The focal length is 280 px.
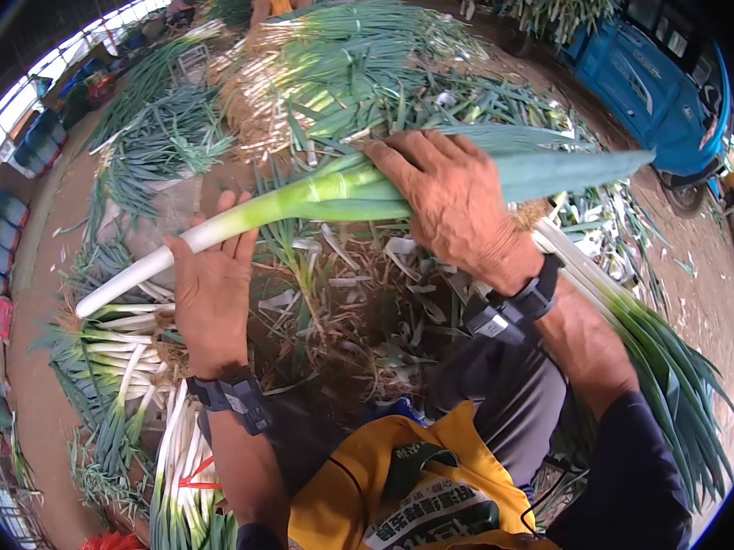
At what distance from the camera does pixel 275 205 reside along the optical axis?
0.772 ft

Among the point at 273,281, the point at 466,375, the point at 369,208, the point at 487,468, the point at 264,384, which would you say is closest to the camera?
the point at 369,208

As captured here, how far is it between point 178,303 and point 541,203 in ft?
2.44

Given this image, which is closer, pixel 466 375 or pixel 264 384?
pixel 466 375

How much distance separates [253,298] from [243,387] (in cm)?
74.3

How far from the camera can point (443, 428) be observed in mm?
472

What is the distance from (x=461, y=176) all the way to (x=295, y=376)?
751mm

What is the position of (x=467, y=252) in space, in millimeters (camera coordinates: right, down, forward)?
(83, -18, 224)

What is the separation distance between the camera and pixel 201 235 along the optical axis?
0.768ft

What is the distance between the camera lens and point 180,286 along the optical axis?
219 millimetres

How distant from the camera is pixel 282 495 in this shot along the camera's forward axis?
26.9 cm

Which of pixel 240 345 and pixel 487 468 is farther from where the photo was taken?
pixel 487 468

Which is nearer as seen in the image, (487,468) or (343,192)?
(343,192)

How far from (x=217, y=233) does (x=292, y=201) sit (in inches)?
3.07

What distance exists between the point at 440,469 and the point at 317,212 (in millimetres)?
425

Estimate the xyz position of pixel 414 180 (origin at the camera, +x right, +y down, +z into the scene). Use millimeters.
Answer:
(36, -72, 206)

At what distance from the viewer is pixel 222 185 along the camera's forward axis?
42.49 inches

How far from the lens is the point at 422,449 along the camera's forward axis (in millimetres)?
427

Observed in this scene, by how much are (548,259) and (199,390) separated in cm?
36.2

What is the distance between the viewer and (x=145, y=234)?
1041 millimetres

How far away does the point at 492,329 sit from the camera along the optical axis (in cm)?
25.4

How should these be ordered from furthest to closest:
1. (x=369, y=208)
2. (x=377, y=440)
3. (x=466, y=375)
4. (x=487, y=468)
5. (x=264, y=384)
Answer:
(x=264, y=384) → (x=466, y=375) → (x=377, y=440) → (x=487, y=468) → (x=369, y=208)

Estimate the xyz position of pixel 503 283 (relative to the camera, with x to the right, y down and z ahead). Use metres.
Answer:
(0.117, 0.007, 0.223)
